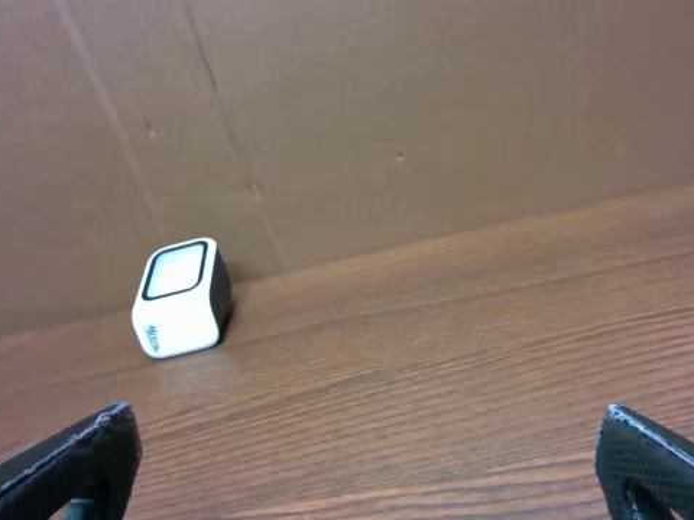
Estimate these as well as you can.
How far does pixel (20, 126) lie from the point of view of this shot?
About 604 mm from the camera.

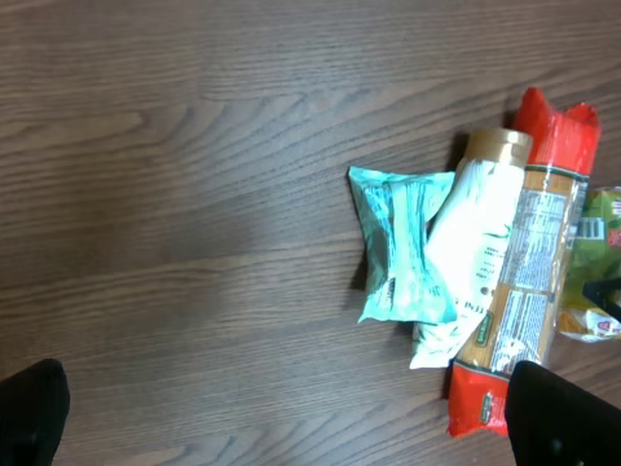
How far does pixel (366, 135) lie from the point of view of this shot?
About 361 mm from the camera.

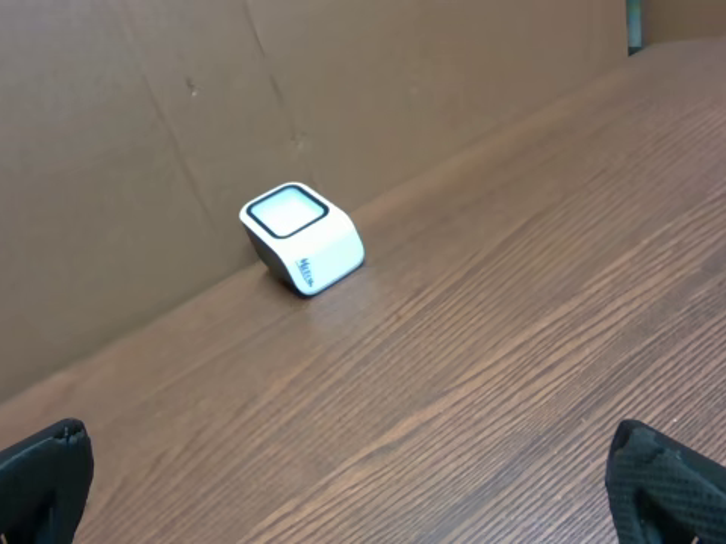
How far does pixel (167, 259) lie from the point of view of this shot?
About 602 mm from the camera.

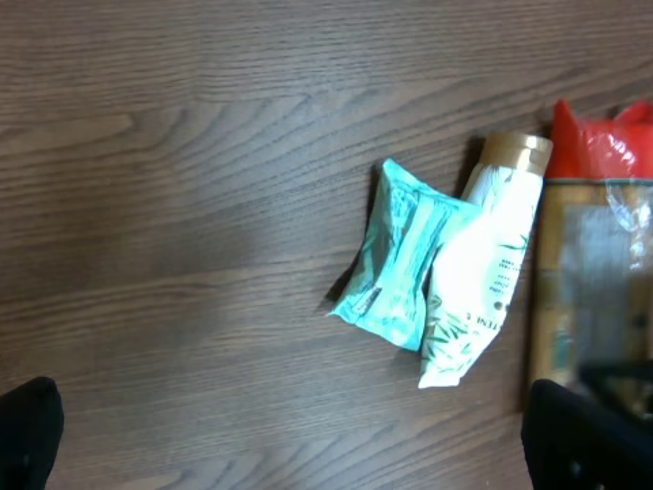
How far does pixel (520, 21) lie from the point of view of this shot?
About 371 mm from the camera.

